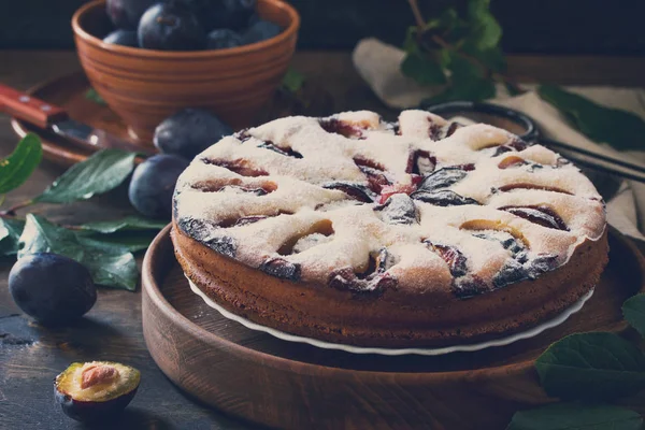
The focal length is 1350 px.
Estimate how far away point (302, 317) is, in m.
0.65
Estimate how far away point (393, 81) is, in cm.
105.3
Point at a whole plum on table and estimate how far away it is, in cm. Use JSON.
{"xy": [52, 287], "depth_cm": 71.7}
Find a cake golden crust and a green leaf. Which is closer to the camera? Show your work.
Cake golden crust: pixel (388, 230), depth ≈ 66.6 cm
Green leaf: pixel (82, 252), depth ≈ 78.0 cm
Compare the depths: 66.6 < 78.0
Answer: cake golden crust
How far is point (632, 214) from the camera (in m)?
0.82
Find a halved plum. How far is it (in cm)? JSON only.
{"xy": [96, 389], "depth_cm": 65.0}
